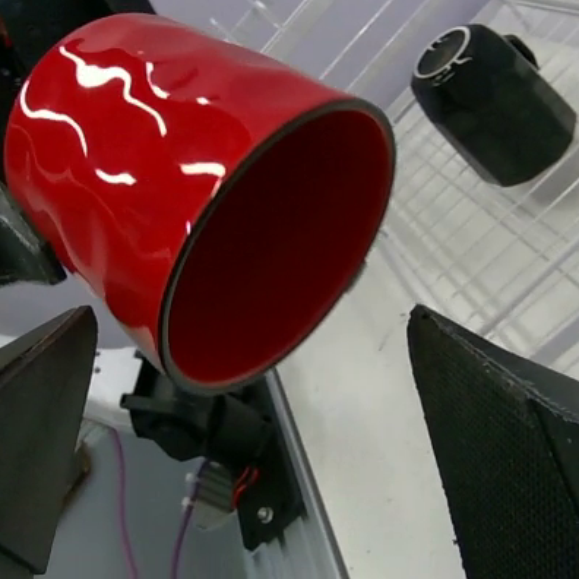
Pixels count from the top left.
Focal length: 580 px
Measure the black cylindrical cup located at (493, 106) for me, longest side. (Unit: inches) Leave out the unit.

4.9

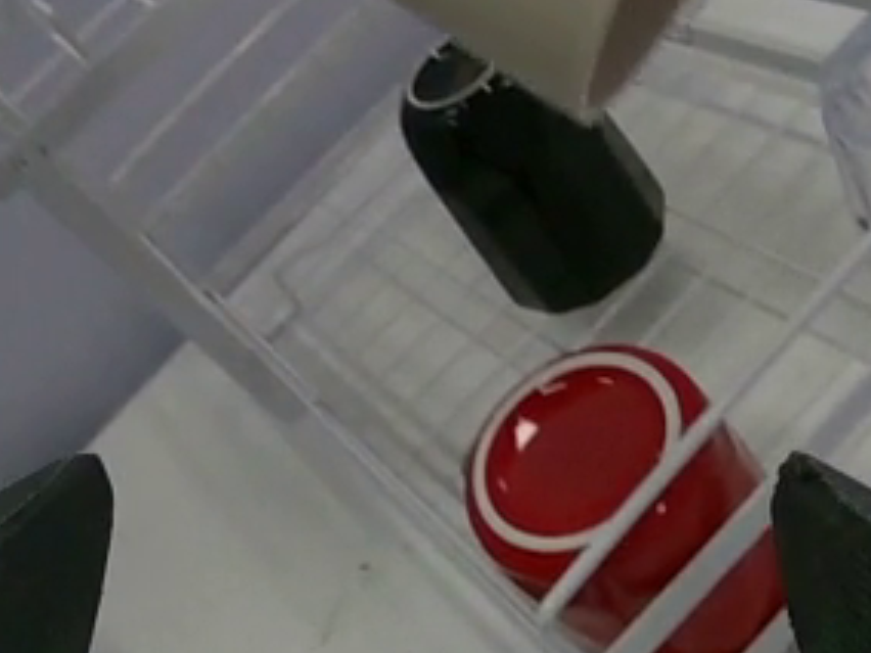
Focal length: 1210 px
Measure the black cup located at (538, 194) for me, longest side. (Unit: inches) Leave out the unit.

4.9

